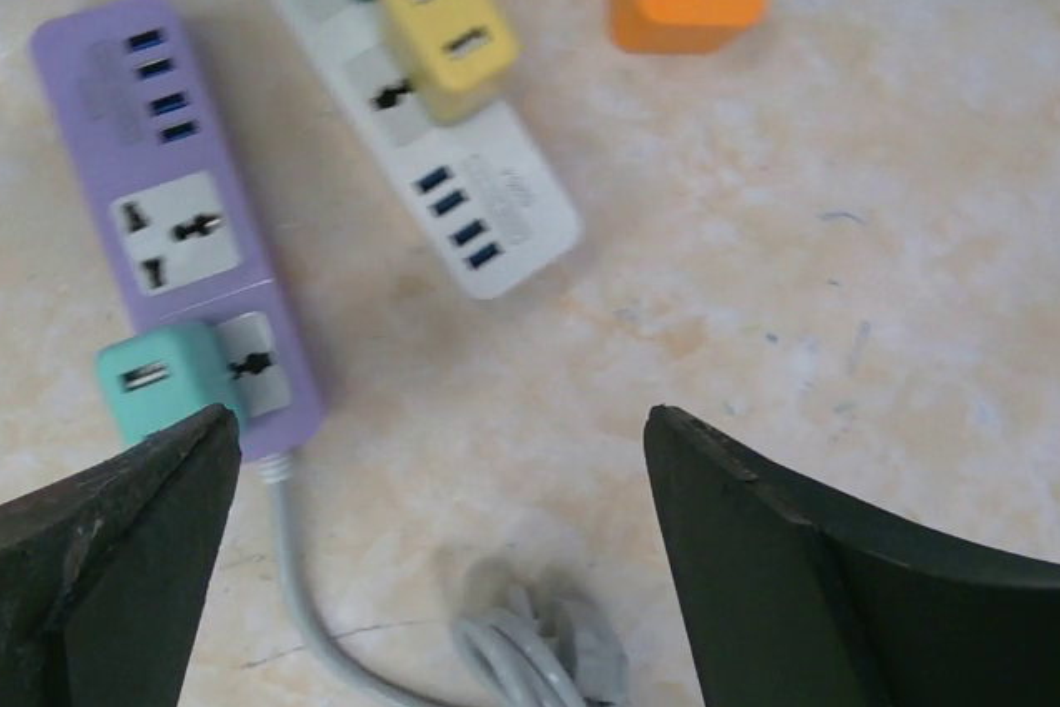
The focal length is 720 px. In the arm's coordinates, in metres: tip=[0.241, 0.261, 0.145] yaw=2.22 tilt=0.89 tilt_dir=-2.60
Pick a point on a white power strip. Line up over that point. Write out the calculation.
White power strip: at (468, 170)
Spot straight below the gripper: (409, 372)
Gap right in the picture: about 0.018 m
Gap up in the picture: about 0.072 m
Picture right, in the arm's axes = (cos(yaw), sin(yaw)) = (cos(2.22), sin(2.22)) = (-0.605, 0.797)
Picture up, in the arm's axes = (-sin(yaw), cos(yaw)) = (-0.797, -0.605)
Move = gap right * picture right + gap up * picture up = 0.018 * (-0.605, 0.797) + 0.072 * (-0.797, -0.605) = (-0.068, -0.029) m
Target = tip + move = (0.241, 0.261) + (-0.068, -0.029) = (0.173, 0.232) m
Distance to move = sqrt((-0.068)^2 + (-0.029)^2) = 0.074 m
Already lined up (within 0.02 m)? 0.074 >= 0.02, so no
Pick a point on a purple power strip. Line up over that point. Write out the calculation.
Purple power strip: at (125, 85)
Spot straight below the gripper: (409, 372)
Gap right in the picture: about -0.095 m
Gap up in the picture: about 0.096 m
Picture right, in the arm's axes = (cos(yaw), sin(yaw)) = (cos(2.22), sin(2.22)) = (-0.605, 0.797)
Picture up, in the arm's axes = (-sin(yaw), cos(yaw)) = (-0.797, -0.605)
Move = gap right * picture right + gap up * picture up = -0.095 * (-0.605, 0.797) + 0.096 * (-0.797, -0.605) = (-0.019, -0.134) m
Target = tip + move = (0.241, 0.261) + (-0.019, -0.134) = (0.222, 0.127) m
Distance to move = sqrt((-0.019)^2 + (-0.134)^2) = 0.135 m
Already lined up (within 0.02 m)? 0.135 >= 0.02, so no
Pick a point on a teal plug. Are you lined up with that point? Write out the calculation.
Teal plug: at (163, 376)
Spot straight below the gripper: (409, 372)
Gap right in the picture: about -0.073 m
Gap up in the picture: about 0.004 m
Picture right, in the arm's axes = (cos(yaw), sin(yaw)) = (cos(2.22), sin(2.22)) = (-0.605, 0.797)
Picture up, in the arm's axes = (-sin(yaw), cos(yaw)) = (-0.797, -0.605)
Move = gap right * picture right + gap up * picture up = -0.073 * (-0.605, 0.797) + 0.004 * (-0.797, -0.605) = (0.041, -0.061) m
Target = tip + move = (0.241, 0.261) + (0.041, -0.061) = (0.282, 0.200) m
Distance to move = sqrt(0.041^2 + (-0.061)^2) = 0.073 m
Lined up (within 0.02 m)? 0.073 >= 0.02, so no
